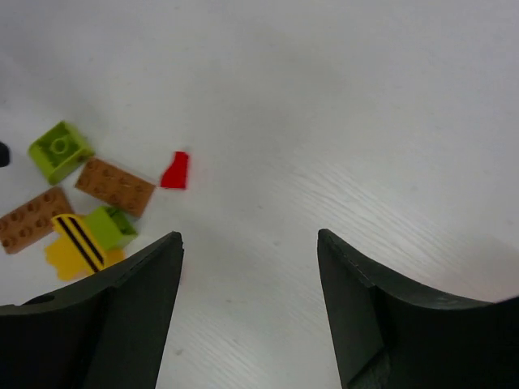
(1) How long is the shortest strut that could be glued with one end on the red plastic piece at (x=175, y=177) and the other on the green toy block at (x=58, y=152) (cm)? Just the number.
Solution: 6.3
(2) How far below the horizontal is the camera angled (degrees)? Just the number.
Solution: 84
